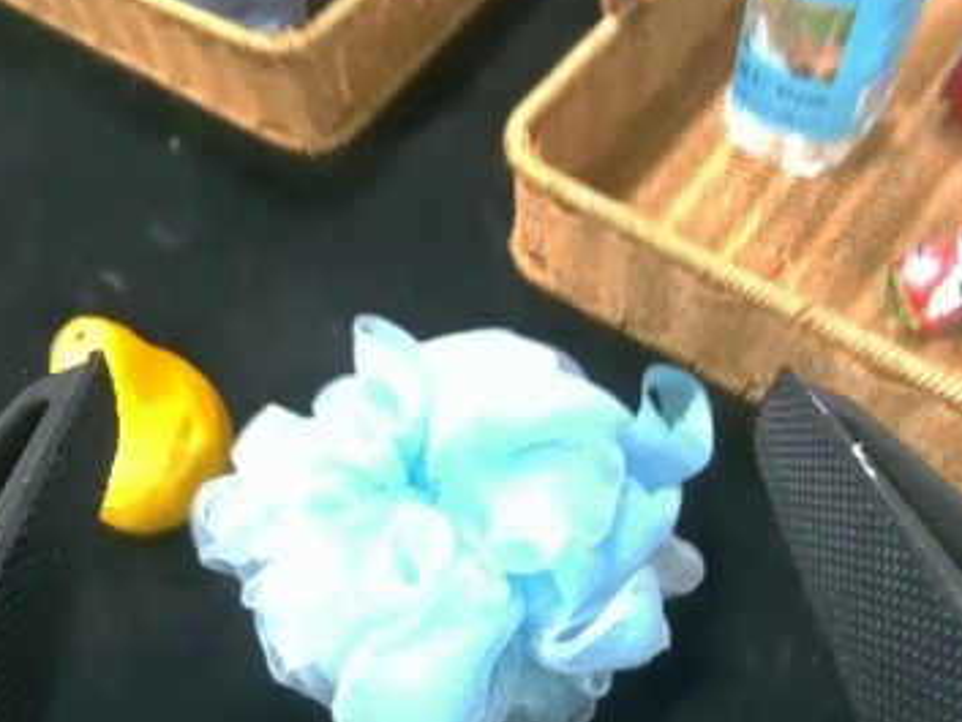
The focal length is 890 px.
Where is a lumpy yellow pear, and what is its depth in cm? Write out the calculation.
Location: (173, 450)
Edge pixels: (115, 323), (184, 521)
Size in the image = √((184 - 115)² + (521 - 323)²) = 210 px
Physical size ≈ 7.9 cm
Distance = focal length × physical size / size in the image = 890 × 7.9 / 210 = 33.5 cm
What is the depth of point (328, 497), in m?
0.261
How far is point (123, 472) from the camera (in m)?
0.329
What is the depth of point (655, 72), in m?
0.403
